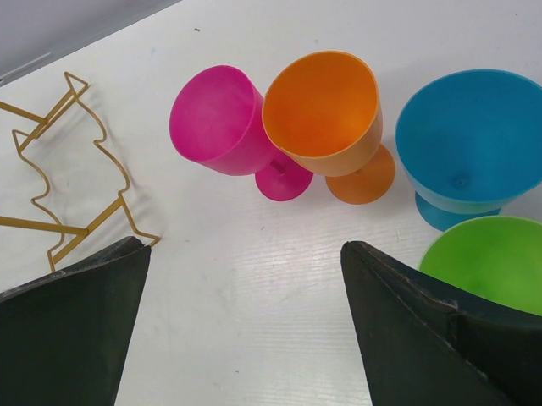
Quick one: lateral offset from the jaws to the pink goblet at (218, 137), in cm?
left by 2.8 centimetres
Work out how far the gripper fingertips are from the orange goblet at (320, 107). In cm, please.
approx. 19.9 centimetres
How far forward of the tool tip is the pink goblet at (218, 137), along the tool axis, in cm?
approx. 19.1 centimetres
